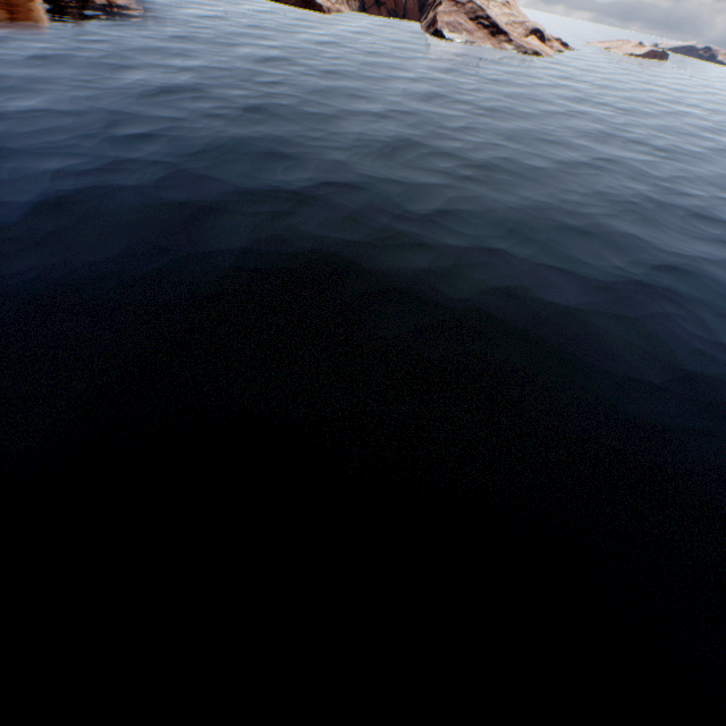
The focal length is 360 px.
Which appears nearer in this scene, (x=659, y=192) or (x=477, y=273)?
(x=477, y=273)

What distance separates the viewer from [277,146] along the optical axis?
2556 cm

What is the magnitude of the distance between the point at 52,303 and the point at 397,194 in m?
18.6

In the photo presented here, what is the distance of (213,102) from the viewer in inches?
1190

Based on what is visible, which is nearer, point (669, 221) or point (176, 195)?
point (176, 195)

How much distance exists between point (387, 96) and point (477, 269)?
3261 cm

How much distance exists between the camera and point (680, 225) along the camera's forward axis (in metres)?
26.1

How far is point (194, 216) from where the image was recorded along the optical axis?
17984 millimetres

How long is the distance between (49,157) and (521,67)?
3260 inches

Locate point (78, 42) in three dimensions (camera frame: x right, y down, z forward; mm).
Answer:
(-29135, -32857, 37219)

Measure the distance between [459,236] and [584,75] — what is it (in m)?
85.6

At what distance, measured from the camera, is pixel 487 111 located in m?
41.4

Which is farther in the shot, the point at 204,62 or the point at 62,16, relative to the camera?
the point at 62,16

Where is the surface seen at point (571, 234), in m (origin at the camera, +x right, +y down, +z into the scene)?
(12.94, -8.00, 22.56)

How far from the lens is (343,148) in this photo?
27.2 meters

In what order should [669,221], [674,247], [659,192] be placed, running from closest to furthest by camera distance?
[674,247] → [669,221] → [659,192]

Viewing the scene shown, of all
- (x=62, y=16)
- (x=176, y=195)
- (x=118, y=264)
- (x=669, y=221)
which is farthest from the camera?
(x=62, y=16)

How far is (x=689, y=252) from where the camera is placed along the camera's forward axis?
75.7 ft

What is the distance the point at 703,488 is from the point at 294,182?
23.6 m

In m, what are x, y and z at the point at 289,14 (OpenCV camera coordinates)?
(-15.33, -73.09, 76.06)

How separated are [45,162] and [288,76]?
99.2ft

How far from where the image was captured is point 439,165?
27.6 m

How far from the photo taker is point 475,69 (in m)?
60.4
